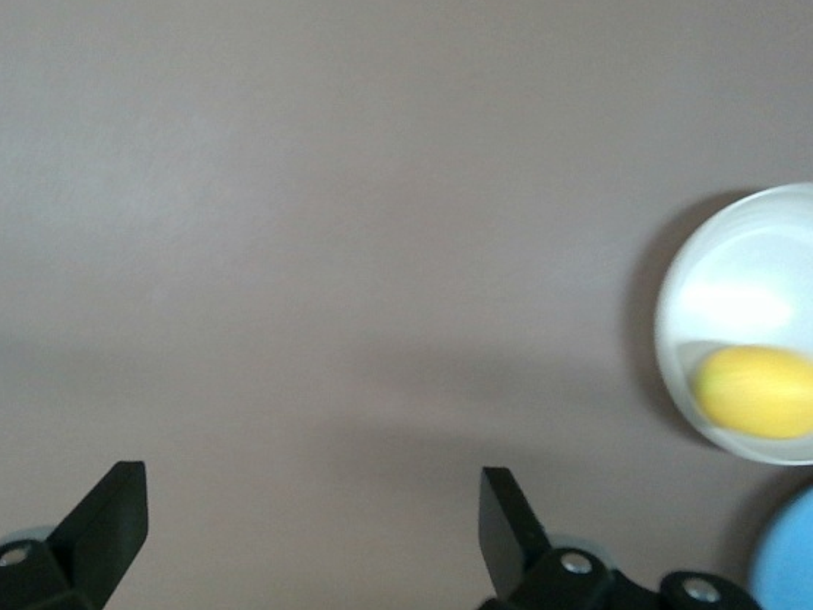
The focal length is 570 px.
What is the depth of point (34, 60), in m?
0.398
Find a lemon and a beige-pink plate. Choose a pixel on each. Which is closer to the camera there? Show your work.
Lemon: at (756, 391), depth ≈ 36.4 cm
Beige-pink plate: at (740, 266), depth ≈ 41.6 cm
Comparison: 36.4 < 41.6
Answer: lemon
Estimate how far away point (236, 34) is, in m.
0.402
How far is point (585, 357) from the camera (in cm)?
41.8
